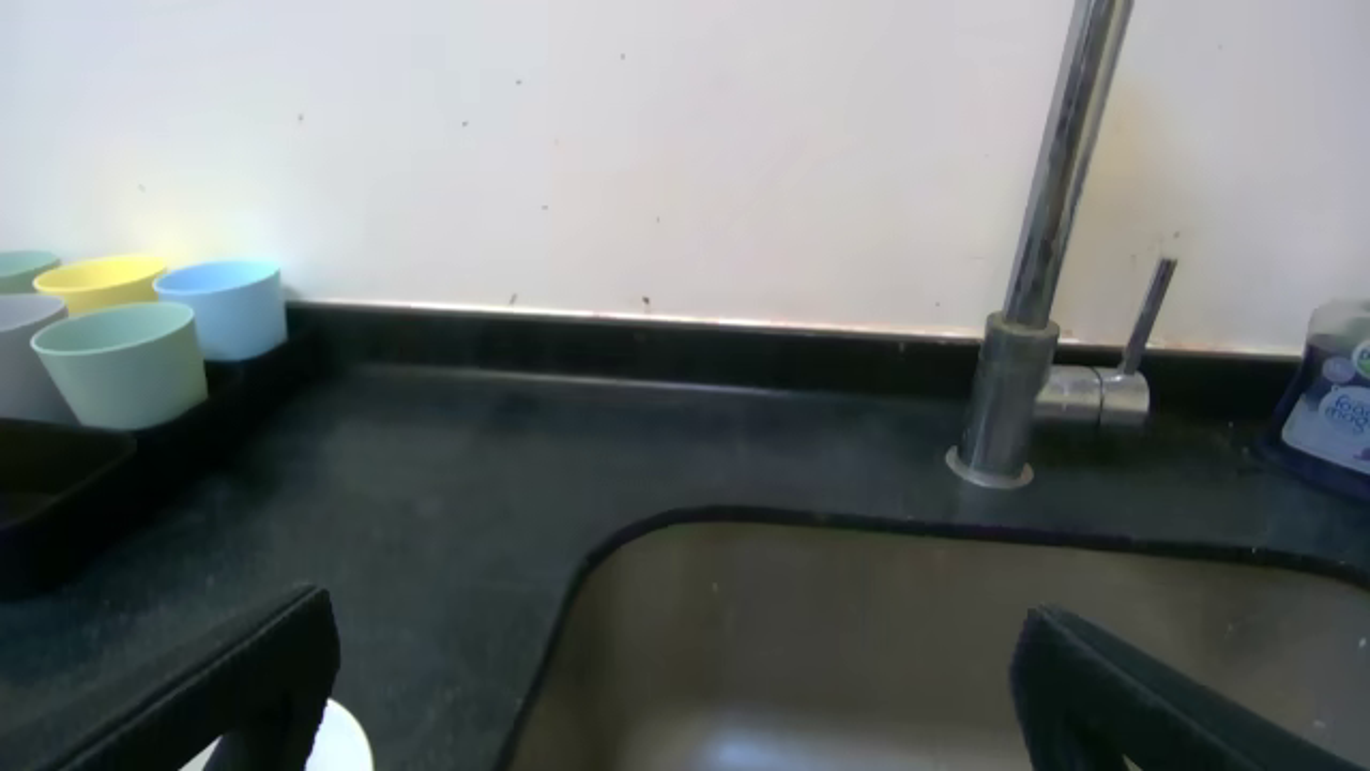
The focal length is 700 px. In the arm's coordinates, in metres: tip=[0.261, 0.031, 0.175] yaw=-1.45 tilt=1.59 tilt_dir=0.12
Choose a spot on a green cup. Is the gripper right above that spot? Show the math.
Green cup: at (120, 356)
Going straight down, the gripper lands: below the picture
Error right in the picture ≈ -0.302 m
Error up in the picture ≈ 0.256 m
Picture right, in the arm's axes = (cos(yaw), sin(yaw)) = (cos(-1.45), sin(-1.45)) = (0.121, -0.993)
Picture up, in the arm's axes = (-sin(yaw), cos(yaw)) = (0.993, 0.121)
Move = error right · picture right + error up · picture up = -0.302 · (0.121, -0.993) + 0.256 · (0.993, 0.121) = (0.218, 0.331) m
Target = tip + move = (0.261, 0.031) + (0.218, 0.331) = (0.479, 0.362) m
Length of the move = √(0.218² + 0.331²) = 0.396 m
Lined up (within 0.02 m)? 0.396 ≥ 0.02, so no
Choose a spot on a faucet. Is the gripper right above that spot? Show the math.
Faucet: at (1024, 392)
Going straight down, the gripper lands: below the picture
Error right in the picture ≈ 0.175 m
Error up in the picture ≈ 0.258 m
Picture right, in the arm's axes = (cos(yaw), sin(yaw)) = (cos(-1.45), sin(-1.45)) = (0.121, -0.993)
Picture up, in the arm's axes = (-sin(yaw), cos(yaw)) = (0.993, 0.121)
Move = error right · picture right + error up · picture up = 0.175 · (0.121, -0.993) + 0.258 · (0.993, 0.121) = (0.277, -0.143) m
Target = tip + move = (0.261, 0.031) + (0.277, -0.143) = (0.538, -0.112) m
Length of the move = √(0.277² + (-0.143)²) = 0.312 m
Lined up (within 0.02 m)? 0.312 ≥ 0.02, so no
